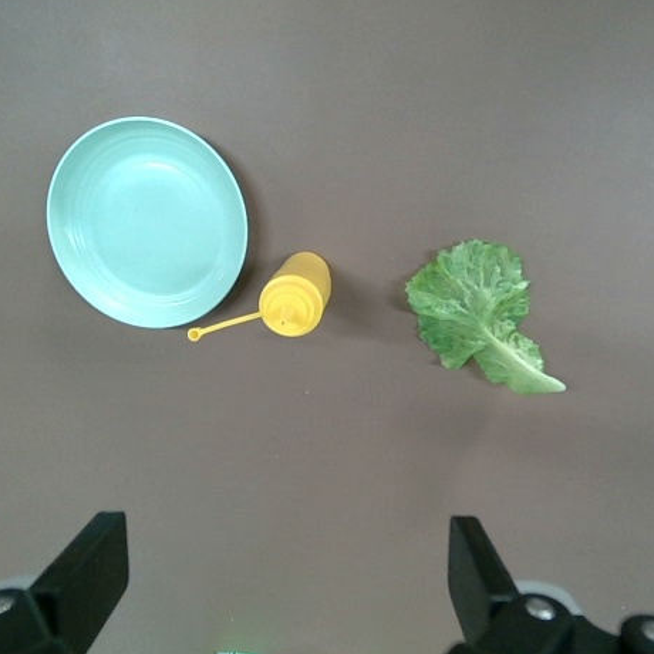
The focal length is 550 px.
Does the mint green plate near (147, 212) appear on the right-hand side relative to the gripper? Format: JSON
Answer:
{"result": false}
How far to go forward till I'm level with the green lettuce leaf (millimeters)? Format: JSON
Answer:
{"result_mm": 362}
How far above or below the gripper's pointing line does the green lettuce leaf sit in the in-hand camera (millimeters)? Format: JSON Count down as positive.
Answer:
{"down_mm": -44}
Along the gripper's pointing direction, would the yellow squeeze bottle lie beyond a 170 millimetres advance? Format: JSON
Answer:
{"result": true}
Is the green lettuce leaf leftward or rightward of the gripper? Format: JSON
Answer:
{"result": "right"}
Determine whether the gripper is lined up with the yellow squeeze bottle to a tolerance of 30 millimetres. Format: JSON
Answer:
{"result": false}
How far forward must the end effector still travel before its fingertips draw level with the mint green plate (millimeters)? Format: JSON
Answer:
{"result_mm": 394}
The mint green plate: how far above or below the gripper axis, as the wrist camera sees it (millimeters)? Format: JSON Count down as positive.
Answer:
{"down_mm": -129}
